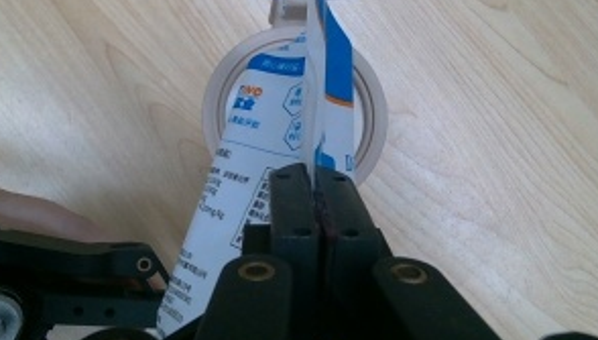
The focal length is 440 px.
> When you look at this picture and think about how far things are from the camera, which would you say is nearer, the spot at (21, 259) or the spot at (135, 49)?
The spot at (21, 259)
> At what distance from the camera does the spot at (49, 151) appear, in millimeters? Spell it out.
Two hundred sixty-two millimetres
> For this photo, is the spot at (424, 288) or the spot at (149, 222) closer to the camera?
The spot at (424, 288)
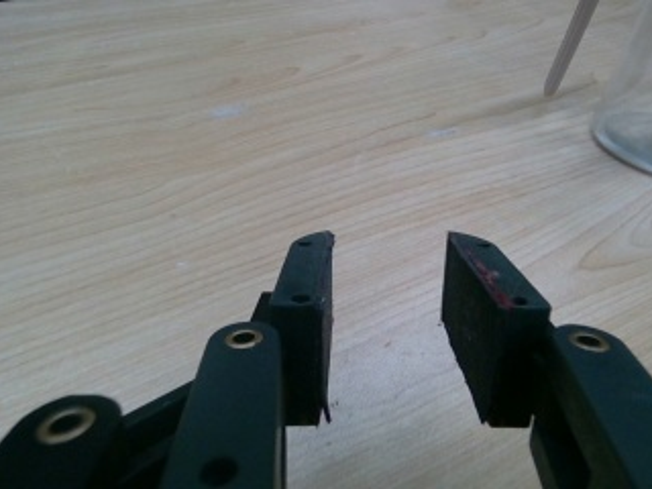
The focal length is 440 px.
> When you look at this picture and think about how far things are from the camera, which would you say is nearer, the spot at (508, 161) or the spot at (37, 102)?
The spot at (508, 161)
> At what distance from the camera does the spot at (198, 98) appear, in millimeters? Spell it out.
Two hundred seventy-six millimetres
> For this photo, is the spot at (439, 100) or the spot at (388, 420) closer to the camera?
The spot at (388, 420)
